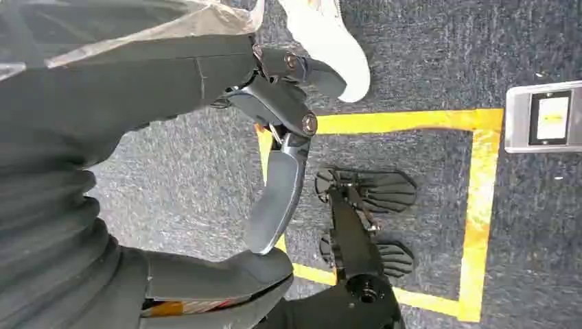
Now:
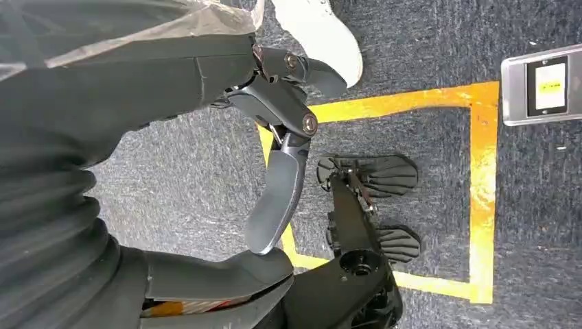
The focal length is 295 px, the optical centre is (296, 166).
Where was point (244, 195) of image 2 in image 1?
[238, 199]
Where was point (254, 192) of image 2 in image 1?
[248, 197]
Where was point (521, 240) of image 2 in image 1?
[512, 264]
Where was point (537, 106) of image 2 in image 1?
[538, 136]
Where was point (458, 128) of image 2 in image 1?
[459, 150]
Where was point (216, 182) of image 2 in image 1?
[209, 184]
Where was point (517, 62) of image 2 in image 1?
[523, 92]
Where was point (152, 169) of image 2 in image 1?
[142, 166]
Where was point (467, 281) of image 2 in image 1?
[456, 299]
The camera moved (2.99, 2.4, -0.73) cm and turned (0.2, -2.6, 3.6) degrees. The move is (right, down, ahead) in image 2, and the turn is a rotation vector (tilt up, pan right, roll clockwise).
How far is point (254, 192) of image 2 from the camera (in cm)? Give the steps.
Same point in image 1: (248, 197)
Lens distortion: small
Without the rotation = (248, 197) rotated by (-0.2, 2.6, -3.6) degrees = (264, 200)
Shift in x = 264 − 254 = 10 px
Pixels from centre = 264 − 296 = -32 px
Depth = (focal length × move right − pixels from centre × move ahead) ÷ shift = (295 × 2.99 − (-32) × (-0.73)) ÷ 10 = (882.05 − 23.36) ÷ 10 = 858.69 ÷ 10 = 85.9 cm
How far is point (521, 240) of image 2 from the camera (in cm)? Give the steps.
Same point in image 1: (512, 264)
Lens distortion: small
Without the rotation = (512, 264) rotated by (-0.2, 2.6, -3.6) degrees = (540, 254)
Shift in x = 540 − 521 = 19 px
Pixels from centre = 540 − 296 = 244 px
Depth = (focal length × move right − pixels from centre × move ahead) ÷ shift = (295 × 2.99 − 244 × (-0.73)) ÷ 19 = (882.05 − (-178.12)) ÷ 19 = 1060.17 ÷ 19 = 55.8 cm
